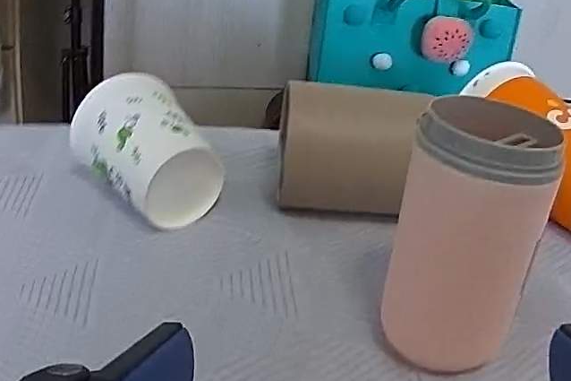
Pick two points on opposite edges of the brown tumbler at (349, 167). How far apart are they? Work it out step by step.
Physical span ≈ 7.3 cm
Opposite edges: (345, 212), (358, 88)
Apparent span = √((358 − 345)² + (212 − 88)²) = 125 px
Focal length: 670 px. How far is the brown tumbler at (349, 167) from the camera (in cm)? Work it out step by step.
Distance from the camera = focal length × physical span ÷ apparent span = 670 × 7.3 ÷ 125 = 39.1 cm
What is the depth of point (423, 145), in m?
0.258
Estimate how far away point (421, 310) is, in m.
0.278
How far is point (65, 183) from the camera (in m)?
0.386
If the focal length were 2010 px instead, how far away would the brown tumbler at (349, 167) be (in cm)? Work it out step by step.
Distance from the camera = focal length × physical span ÷ apparent span = 2010 × 7.3 ÷ 125 = 117.4 cm
